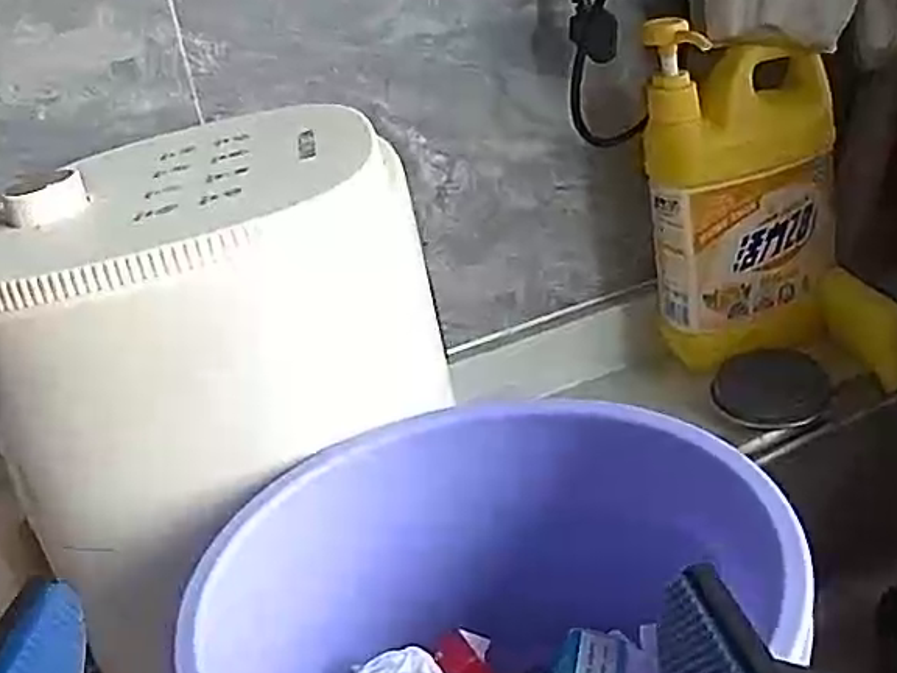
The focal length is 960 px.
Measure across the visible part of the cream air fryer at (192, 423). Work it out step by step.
Real span ≈ 18.9 cm
Edge pixels: (17, 486), (439, 336)
Apparent span = √((439 - 17)² + (486 - 336)²) = 448 px
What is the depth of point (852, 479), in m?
0.58
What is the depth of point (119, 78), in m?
0.53
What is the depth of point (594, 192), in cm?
64.3
